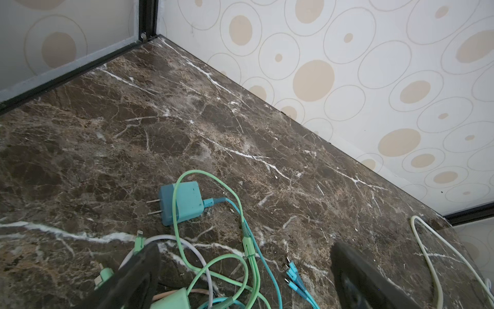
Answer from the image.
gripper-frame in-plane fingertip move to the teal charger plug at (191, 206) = 6.3 cm to the left and 5.9 cm down
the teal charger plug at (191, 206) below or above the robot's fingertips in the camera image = above
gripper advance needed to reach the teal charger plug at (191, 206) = 10.1 cm
